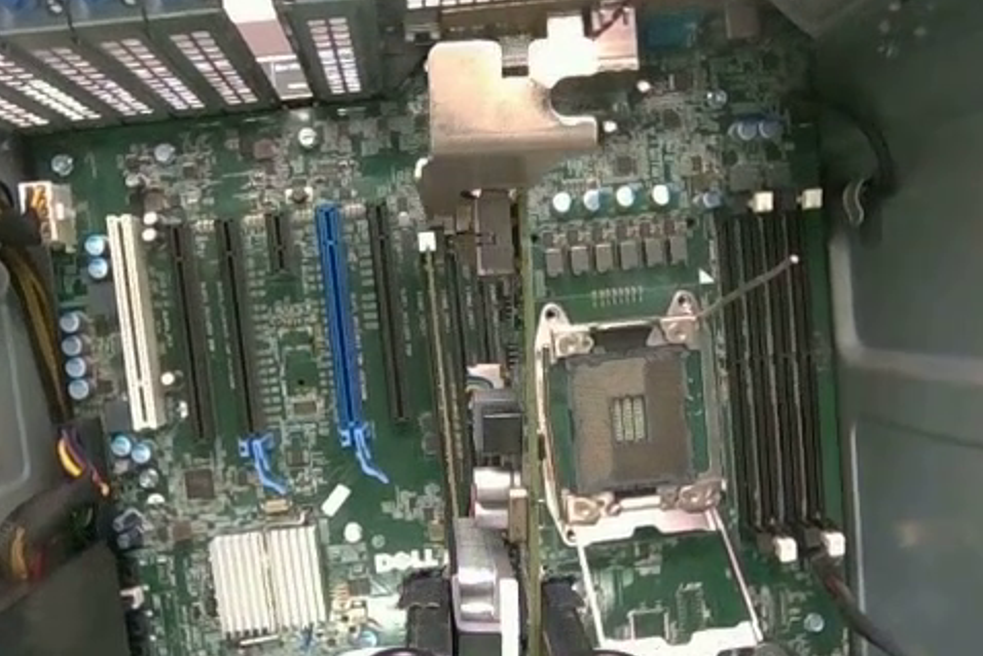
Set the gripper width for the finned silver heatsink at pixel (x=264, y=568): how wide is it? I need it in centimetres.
4.3 centimetres

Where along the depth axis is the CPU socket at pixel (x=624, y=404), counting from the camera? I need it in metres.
0.341 metres

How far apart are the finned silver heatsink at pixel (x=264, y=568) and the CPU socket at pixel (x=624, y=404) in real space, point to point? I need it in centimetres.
16.5 centimetres

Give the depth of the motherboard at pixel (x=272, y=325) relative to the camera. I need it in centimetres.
33.5 centimetres

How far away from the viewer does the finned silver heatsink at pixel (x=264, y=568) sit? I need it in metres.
0.335 metres

